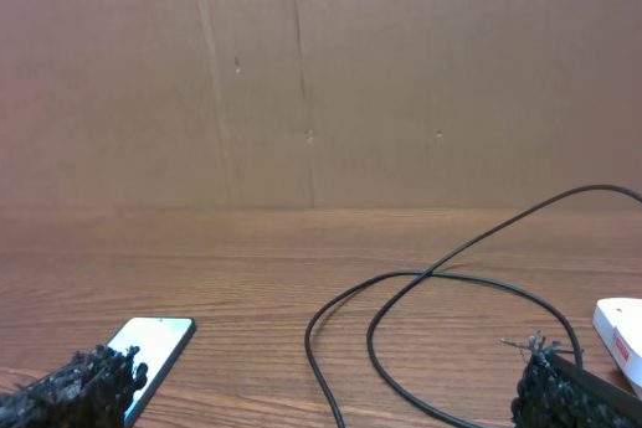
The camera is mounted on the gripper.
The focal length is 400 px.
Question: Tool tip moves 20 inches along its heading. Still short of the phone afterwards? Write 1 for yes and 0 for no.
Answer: 0

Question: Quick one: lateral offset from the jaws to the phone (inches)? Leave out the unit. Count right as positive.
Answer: -6.5

